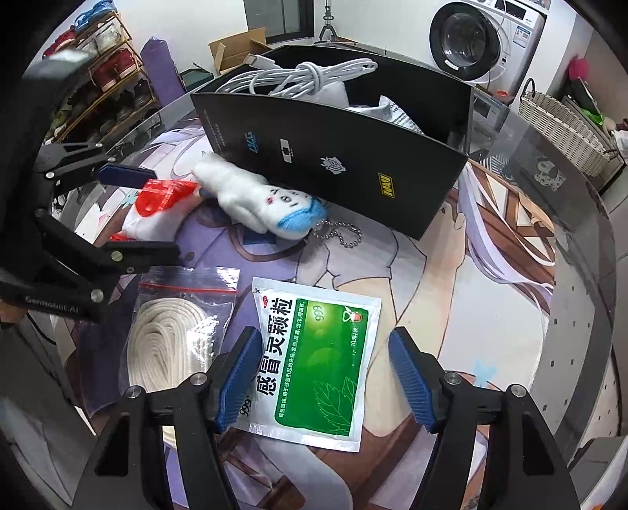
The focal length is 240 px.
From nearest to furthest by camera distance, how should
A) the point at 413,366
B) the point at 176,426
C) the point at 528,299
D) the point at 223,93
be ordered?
the point at 176,426
the point at 413,366
the point at 223,93
the point at 528,299

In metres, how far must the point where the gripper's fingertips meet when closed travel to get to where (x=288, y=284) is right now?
0.037

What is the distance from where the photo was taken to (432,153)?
88 mm

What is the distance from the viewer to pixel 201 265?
0.468 ft

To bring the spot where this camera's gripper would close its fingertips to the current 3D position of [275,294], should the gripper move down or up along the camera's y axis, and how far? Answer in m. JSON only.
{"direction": "up", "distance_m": 0.023}

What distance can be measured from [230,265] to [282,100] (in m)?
0.101

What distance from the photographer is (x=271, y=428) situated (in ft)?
0.344

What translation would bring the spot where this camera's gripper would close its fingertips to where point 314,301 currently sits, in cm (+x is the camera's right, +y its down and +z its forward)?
(-0.7, -2.0, 0.3)

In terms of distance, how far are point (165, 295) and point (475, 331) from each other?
196 millimetres

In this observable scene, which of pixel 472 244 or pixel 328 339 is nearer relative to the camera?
pixel 328 339

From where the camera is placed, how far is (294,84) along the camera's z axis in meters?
0.139

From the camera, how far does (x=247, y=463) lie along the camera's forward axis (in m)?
0.096

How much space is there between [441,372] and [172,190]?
0.631 feet

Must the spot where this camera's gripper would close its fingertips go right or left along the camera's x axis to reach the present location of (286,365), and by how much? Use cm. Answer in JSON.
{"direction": "left", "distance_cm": 2.1}

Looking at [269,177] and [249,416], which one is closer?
[249,416]

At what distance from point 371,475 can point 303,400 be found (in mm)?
60

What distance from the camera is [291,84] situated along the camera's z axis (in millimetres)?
138

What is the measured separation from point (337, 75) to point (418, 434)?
23.4 cm

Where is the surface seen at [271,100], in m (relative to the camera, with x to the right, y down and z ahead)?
(-0.028, -0.090, 0.101)

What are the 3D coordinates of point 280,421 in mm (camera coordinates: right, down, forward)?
(-24, 78, 106)

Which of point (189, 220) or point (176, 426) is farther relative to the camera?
point (189, 220)

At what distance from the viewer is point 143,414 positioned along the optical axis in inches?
2.00

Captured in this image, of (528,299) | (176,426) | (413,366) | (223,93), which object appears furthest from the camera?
(528,299)

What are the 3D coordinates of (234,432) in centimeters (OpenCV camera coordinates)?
(-5.0, 8.8, 10.4)

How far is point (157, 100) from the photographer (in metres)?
0.748

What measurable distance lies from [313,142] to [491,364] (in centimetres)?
16.8

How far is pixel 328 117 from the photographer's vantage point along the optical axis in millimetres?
98
